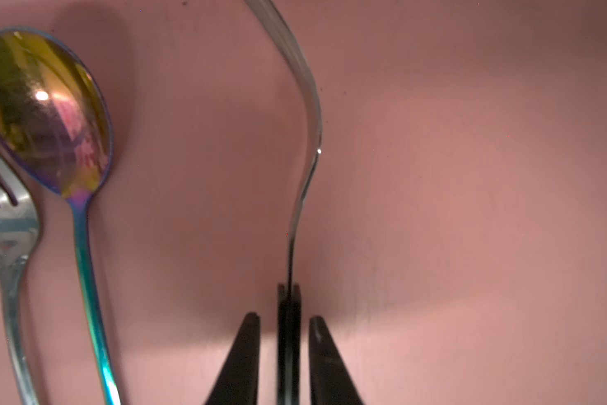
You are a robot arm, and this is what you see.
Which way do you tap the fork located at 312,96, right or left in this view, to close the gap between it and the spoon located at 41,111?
left
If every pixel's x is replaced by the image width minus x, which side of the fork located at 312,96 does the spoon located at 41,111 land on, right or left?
right
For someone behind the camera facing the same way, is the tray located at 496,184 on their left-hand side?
no
